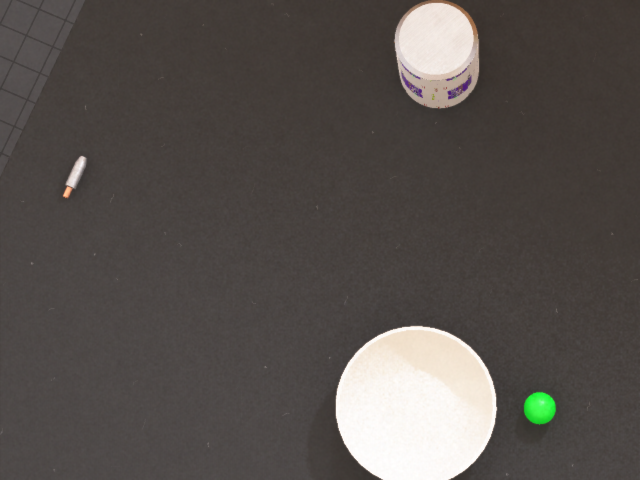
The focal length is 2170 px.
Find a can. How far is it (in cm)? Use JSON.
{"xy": [437, 53], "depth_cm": 192.3}
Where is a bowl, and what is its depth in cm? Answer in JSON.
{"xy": [416, 405], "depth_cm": 197.3}
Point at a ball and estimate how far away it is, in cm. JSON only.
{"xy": [539, 408], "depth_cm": 193.9}
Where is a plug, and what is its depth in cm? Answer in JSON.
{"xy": [75, 175], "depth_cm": 203.2}
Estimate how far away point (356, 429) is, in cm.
195.6
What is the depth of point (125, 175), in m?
2.039
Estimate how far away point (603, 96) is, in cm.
201.7
